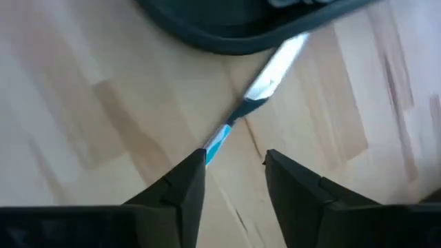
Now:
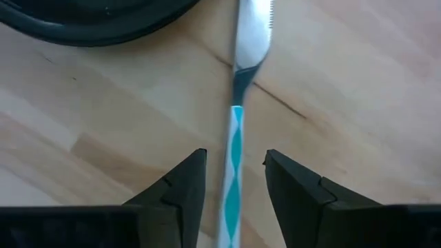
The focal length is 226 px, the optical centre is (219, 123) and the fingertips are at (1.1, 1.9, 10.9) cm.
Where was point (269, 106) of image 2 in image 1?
[243, 138]
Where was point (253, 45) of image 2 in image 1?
[261, 89]
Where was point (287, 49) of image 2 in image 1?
[275, 109]
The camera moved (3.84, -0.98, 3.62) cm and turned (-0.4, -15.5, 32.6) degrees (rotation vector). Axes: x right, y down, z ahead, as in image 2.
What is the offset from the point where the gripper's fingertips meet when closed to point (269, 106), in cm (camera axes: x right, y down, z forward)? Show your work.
Same point in image 1: (243, 138)
Lens distortion: small
With the camera's turn undone = (243, 138) rotated by (0.4, 15.5, -32.6) degrees = (309, 103)
Disparity in x = 309 - 269 = 40 px
Pixels from centre = 309 - 219 = 90 px
Depth = (focal length × move right - pixels from centre × move ahead) / disparity = (226 × 3.84 - 90 × 3.62) / 40 = (867.84 - 325.8) / 40 = 542.04 / 40 = 13.6 cm
Right of the camera = (x - centre x) × depth / focal length = (269 - 219) × 13.6 / 226 = 3.0 cm
Down from the camera = (y - centre y) × depth / focal length = (106 - 123) × 13.6 / 226 = -1.0 cm
Offset = (right, down, depth) - fingertips = (3.0, -1.0, 13.6) - (1.1, 1.9, 10.9) = (1.9, -2.9, 2.7) cm
Is that point where the fingertips would close? no
